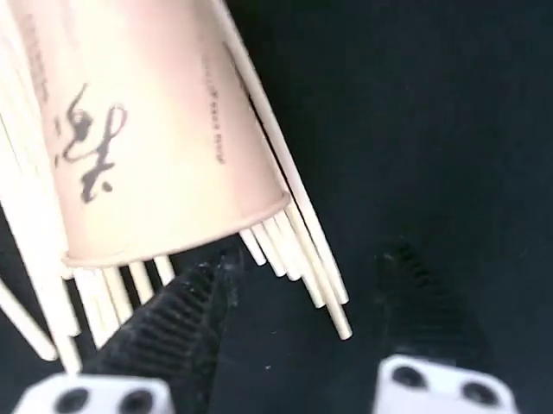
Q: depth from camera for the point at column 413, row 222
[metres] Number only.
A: 0.193
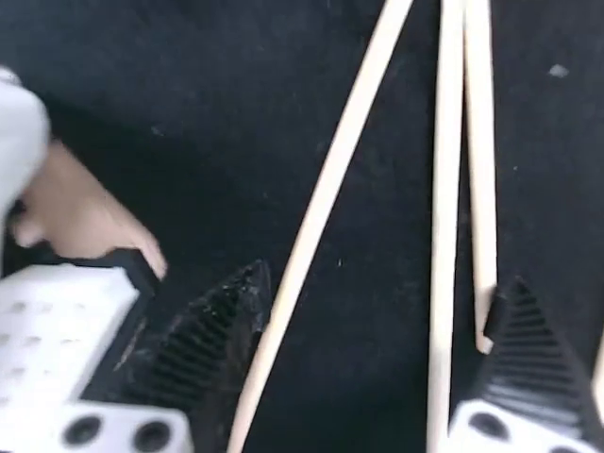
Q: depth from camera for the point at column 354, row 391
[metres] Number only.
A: 0.129
